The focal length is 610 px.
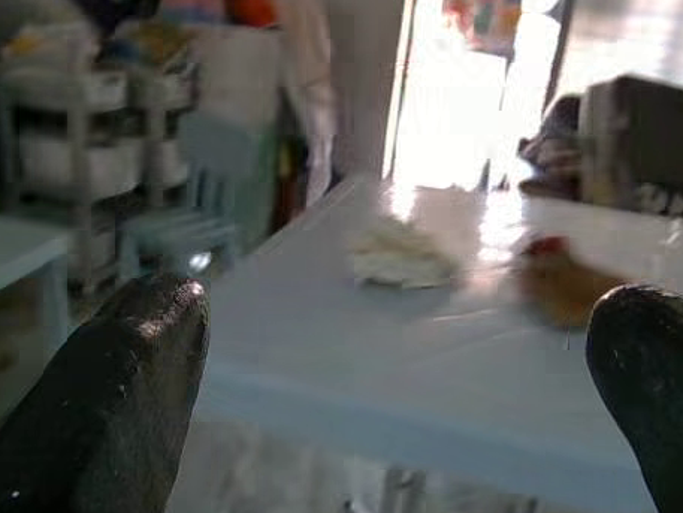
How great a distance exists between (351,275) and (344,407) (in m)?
0.233

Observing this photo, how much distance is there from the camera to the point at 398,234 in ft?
2.115

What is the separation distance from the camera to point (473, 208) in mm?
959

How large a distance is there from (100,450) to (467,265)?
64.5 cm

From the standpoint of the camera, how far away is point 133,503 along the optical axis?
7.2 cm

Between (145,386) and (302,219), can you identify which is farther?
(302,219)

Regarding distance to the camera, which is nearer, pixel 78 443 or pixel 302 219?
pixel 78 443

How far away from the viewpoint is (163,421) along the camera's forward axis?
80mm

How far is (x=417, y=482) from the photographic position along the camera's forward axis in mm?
882

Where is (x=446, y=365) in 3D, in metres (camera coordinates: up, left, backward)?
(-0.082, -0.079, -0.457)

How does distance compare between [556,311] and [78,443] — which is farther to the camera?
[556,311]

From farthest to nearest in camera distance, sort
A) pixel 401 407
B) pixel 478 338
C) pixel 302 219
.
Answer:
pixel 302 219
pixel 478 338
pixel 401 407

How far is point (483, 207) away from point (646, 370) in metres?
0.906

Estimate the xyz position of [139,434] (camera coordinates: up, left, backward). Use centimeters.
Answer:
(-2.1, 2.4, -7.2)

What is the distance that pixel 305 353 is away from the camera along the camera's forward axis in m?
0.452

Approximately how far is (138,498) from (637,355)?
70mm

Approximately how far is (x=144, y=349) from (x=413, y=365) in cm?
39.2

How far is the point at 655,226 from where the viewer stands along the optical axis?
0.970m

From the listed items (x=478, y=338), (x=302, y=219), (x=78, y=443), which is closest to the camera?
(x=78, y=443)

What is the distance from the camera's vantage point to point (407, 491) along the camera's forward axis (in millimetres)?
883

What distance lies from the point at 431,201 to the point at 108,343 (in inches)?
36.39

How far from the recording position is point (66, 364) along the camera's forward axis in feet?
0.234

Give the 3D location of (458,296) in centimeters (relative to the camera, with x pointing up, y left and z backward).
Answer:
(-4.0, -11.3, -59.2)
